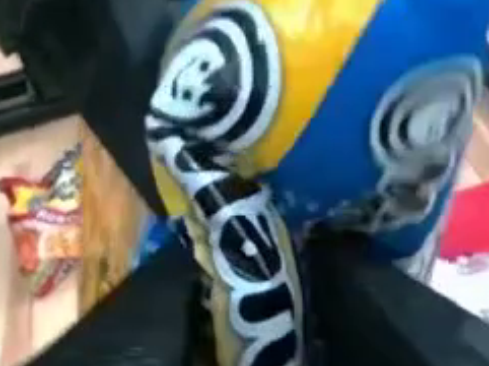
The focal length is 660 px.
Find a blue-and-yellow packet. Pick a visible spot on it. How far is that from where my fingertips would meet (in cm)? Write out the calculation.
Where the fingertips would meet: at (273, 271), depth: about 10.9 cm
Blue-and-yellow packet: at (327, 49), depth: about 7.9 cm
Forward = object depth - fingertip depth = 7.9 - 10.9 = -3.0 cm
Right of the fingertips: about 0.4 cm
Down from the fingertips: about -3.2 cm
Total distance = sqrt(forward^2 + right^2 + down^2) = sqrt((-3.0)^2 + 0.4^2 + (-3.2)^2) = 4.4 cm
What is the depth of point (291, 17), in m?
0.080
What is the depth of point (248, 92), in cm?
8.2
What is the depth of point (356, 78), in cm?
8.0
